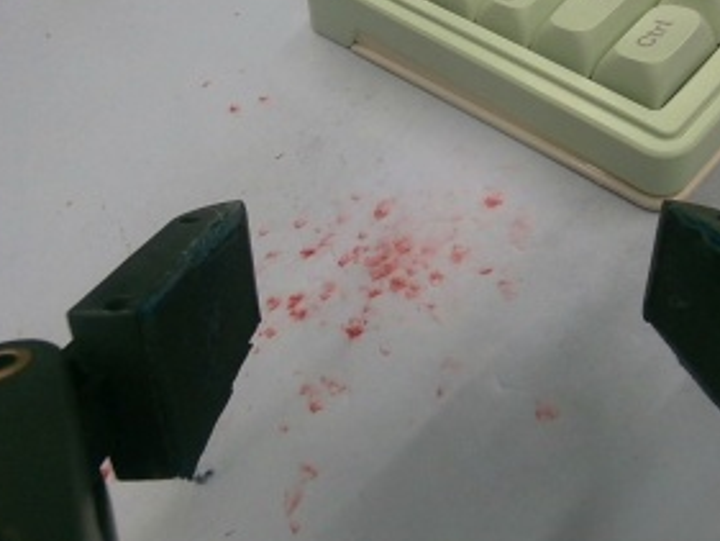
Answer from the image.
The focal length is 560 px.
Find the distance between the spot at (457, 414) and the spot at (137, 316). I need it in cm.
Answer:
7.7
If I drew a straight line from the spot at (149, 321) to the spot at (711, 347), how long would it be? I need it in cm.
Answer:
8.2
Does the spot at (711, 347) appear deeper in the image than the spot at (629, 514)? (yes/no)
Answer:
No
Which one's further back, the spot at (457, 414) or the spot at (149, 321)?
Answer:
spot at (457, 414)
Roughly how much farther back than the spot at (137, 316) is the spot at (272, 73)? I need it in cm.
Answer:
13.8
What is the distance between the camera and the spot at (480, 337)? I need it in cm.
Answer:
13.1
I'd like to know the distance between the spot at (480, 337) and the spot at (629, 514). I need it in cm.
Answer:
4.9
